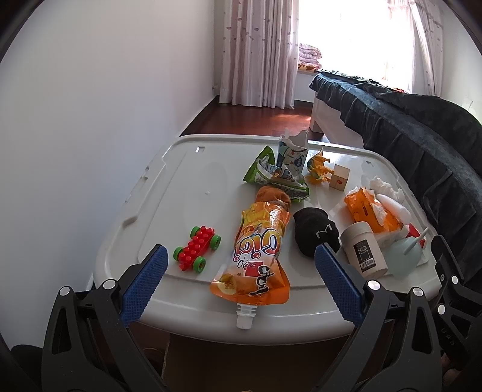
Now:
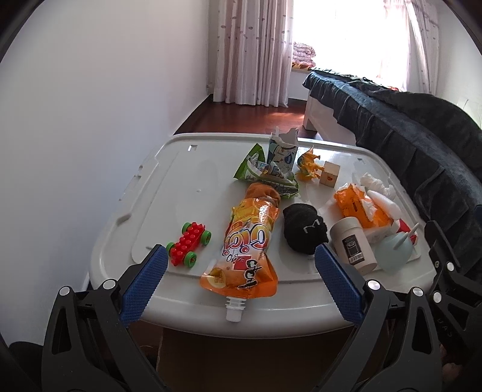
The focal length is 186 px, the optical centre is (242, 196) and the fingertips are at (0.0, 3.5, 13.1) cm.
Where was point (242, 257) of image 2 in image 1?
[254, 263]
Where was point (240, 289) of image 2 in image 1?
[251, 296]
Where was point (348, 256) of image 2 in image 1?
[360, 261]
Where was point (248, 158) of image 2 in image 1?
[258, 160]
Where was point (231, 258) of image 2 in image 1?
[242, 264]
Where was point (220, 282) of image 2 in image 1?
[231, 288]
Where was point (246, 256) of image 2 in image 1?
[258, 262]
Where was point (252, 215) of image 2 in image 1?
[264, 219]
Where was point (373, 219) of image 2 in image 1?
[384, 223]
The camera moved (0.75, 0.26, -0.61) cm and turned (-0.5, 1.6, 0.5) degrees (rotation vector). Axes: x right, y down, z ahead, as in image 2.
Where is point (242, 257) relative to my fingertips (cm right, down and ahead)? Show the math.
In image 1: (254, 263)
Lens distortion: small
Corrected for the turn = (254, 263) rotated by (0.5, -1.6, -0.5) degrees = (249, 261)
Disparity in x = 249 - 242 = 7 px, too small to triangulate
Depth ~ 19.0 cm
Right of the camera ~ 0.0 cm
Down from the camera ~ 6.5 cm
Offset = (right, down, depth) - fingertips = (0.0, 6.5, 19.0) - (0.0, 3.5, 13.1) = (0.0, 3.0, 5.9) cm
Between the fingers? no
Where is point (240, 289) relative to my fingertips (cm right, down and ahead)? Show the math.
In image 1: (251, 296)
Lens distortion: too large to triangulate
Depth ~ 17.3 cm
Right of the camera ~ -0.2 cm
Down from the camera ~ 9.6 cm
Offset = (right, down, depth) - fingertips = (-0.2, 9.6, 17.3) - (0.0, 3.5, 13.1) = (-0.2, 6.1, 4.2) cm
Between the fingers? no
